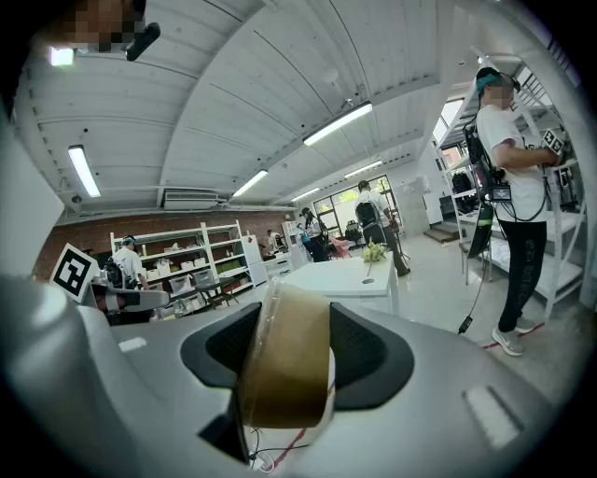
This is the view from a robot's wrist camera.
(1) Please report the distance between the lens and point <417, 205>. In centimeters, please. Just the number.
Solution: 407.1
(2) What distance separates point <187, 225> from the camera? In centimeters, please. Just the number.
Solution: 342.3
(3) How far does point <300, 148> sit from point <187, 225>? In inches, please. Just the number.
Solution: 141.8
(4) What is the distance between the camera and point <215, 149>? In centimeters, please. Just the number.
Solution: 209.4
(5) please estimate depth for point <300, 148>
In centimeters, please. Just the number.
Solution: 253.3
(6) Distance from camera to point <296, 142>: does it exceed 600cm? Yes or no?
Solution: No.
